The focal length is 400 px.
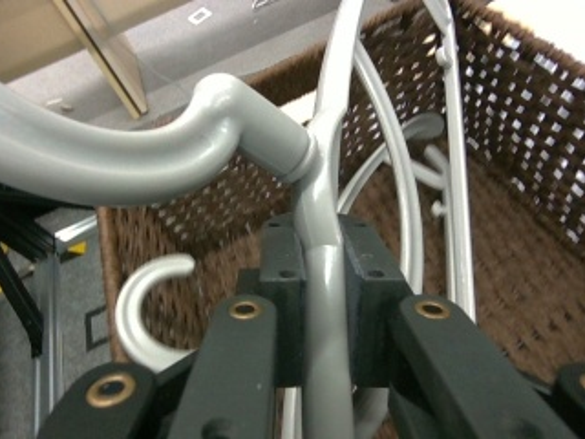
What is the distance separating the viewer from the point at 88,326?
120.5 cm

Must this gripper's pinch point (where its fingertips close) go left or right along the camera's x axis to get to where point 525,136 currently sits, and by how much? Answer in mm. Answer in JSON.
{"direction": "right", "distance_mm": 142}

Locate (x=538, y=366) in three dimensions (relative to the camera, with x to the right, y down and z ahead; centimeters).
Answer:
(14.2, 8.5, 23.2)

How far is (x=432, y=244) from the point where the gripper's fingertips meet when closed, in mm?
202

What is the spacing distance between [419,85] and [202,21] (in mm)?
1944

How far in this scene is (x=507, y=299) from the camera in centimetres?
25.7

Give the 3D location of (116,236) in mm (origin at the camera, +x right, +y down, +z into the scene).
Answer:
(-100, 10, 222)

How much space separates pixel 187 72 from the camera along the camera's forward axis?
5.634 ft

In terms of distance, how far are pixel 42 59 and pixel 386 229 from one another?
148.0 cm

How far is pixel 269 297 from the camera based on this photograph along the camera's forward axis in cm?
7.9

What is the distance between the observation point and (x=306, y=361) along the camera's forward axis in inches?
3.23

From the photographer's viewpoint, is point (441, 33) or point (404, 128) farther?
point (404, 128)

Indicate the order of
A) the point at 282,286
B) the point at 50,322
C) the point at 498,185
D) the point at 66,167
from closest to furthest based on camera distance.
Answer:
the point at 66,167 → the point at 282,286 → the point at 498,185 → the point at 50,322

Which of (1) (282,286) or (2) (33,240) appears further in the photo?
(2) (33,240)

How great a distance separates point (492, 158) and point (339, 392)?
0.908 ft

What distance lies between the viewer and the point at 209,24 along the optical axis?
1908 mm

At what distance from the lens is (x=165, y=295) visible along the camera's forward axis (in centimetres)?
24.6

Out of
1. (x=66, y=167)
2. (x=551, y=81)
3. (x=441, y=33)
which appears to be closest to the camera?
(x=66, y=167)

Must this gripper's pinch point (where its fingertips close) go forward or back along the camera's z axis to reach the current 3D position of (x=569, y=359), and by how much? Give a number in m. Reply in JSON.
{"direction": "forward", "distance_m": 0.117}

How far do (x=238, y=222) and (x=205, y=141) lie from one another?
26.5cm

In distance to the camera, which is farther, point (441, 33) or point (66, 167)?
point (441, 33)

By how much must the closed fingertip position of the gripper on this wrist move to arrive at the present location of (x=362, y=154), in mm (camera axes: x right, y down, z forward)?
(50, -60, 209)

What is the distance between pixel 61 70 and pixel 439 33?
2.197 m

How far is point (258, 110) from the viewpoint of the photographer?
79mm

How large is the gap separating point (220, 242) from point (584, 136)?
254 mm

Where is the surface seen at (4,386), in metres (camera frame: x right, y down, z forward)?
(-0.801, 0.465, 1.070)

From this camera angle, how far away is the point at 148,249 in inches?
10.16
